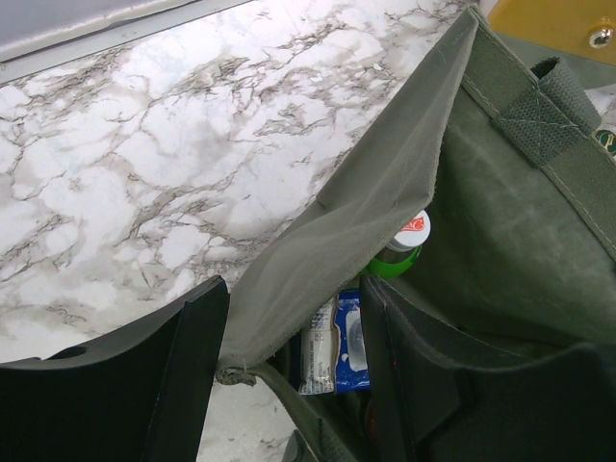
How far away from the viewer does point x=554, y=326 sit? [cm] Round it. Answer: 26 centimeters.
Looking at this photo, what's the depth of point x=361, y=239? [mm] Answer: It's about 155 millimeters away.
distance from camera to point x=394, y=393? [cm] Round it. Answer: I'd estimate 9 centimeters.
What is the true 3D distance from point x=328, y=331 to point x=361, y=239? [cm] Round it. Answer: About 7 centimeters.
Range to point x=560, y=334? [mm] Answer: The camera is 257 millimeters from point x=560, y=334.
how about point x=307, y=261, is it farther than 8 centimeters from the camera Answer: Yes
